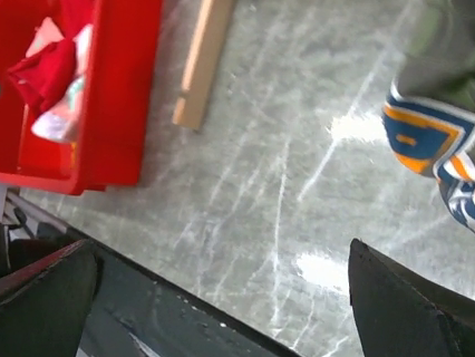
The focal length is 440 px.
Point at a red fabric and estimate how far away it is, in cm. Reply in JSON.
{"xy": [41, 77], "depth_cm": 53.1}
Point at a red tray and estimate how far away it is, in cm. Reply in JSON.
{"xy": [9, 155], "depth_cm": 75.3}
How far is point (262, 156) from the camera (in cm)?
34.8
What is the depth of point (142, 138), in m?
0.470
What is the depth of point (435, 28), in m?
0.153
